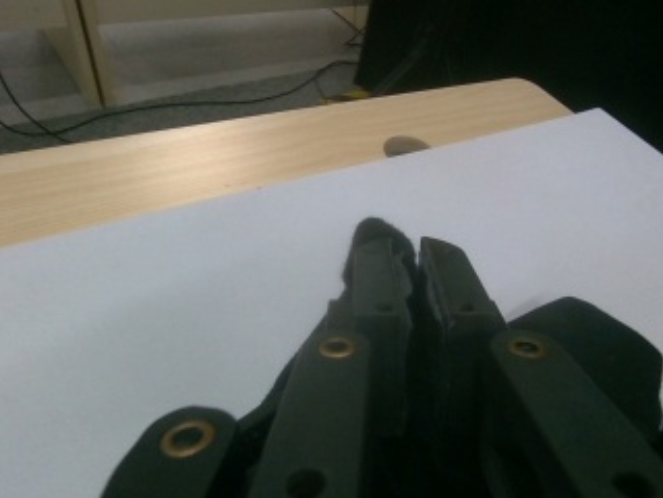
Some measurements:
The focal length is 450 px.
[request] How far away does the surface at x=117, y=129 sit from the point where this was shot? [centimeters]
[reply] 132.9
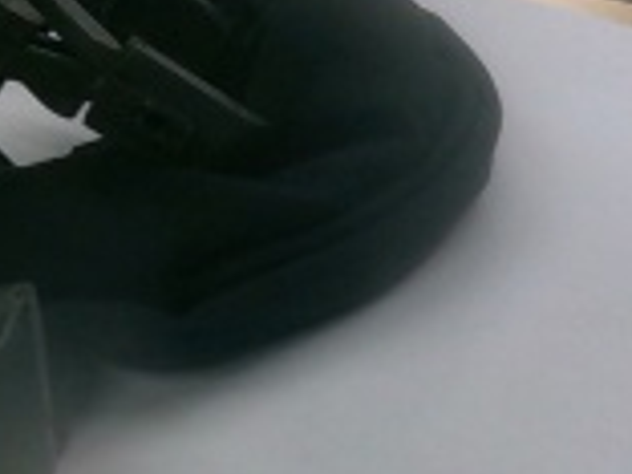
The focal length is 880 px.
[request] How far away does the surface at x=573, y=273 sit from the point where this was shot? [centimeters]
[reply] 25.9
